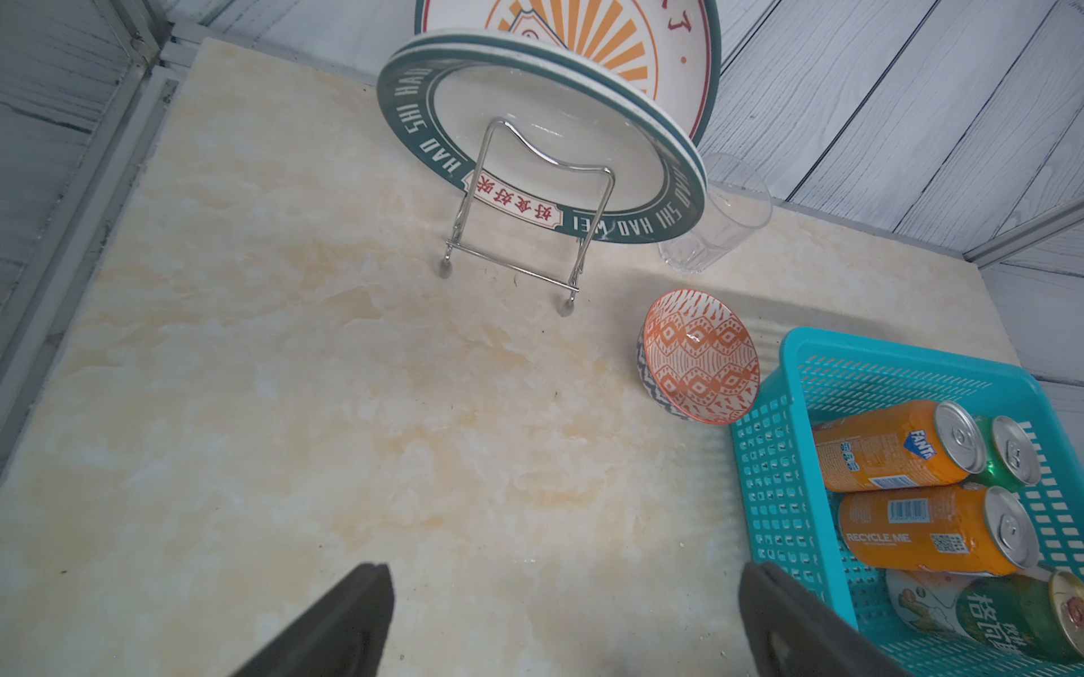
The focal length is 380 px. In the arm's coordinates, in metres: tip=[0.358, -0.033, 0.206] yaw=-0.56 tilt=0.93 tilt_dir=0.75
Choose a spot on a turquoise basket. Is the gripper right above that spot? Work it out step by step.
Turquoise basket: pixel (880, 346)
Going straight down, the gripper lands at: (463, 547)
Offset right in the picture ≈ 0.322 m
Offset up in the picture ≈ 0.147 m
Picture right, in the arm's axes = (cos(yaw), sin(yaw)) = (cos(-0.56), sin(-0.56)) = (0.847, -0.531)
Picture up, in the arm's axes = (-sin(yaw), cos(yaw)) = (0.531, 0.847)
Move = offset right × picture right + offset up × picture up = 0.322 × (0.847, -0.531) + 0.147 × (0.531, 0.847) = (0.351, -0.046) m
Target = tip + move = (0.358, -0.033) + (0.351, -0.046) = (0.709, -0.079) m
Length of the move = √(0.351² + (-0.046)²) = 0.354 m
Lined up (within 0.02 m)? 0.354 ≥ 0.02, so no
